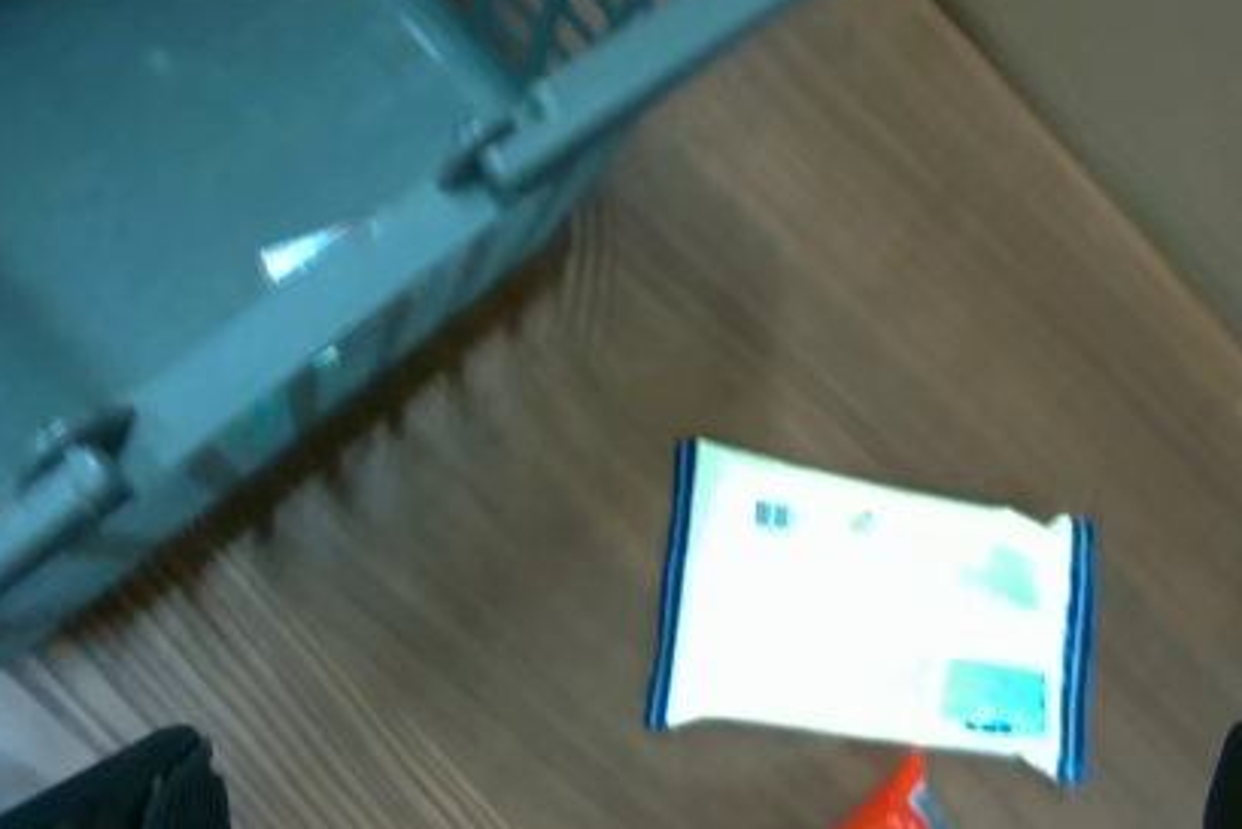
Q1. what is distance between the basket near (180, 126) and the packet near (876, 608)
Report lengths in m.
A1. I get 0.388 metres.

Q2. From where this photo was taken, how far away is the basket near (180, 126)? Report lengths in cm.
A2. I'd say 42.7 centimetres.

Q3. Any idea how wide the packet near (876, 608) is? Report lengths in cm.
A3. Maybe 12.2 centimetres.

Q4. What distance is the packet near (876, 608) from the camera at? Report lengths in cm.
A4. The depth is 48.7 centimetres.

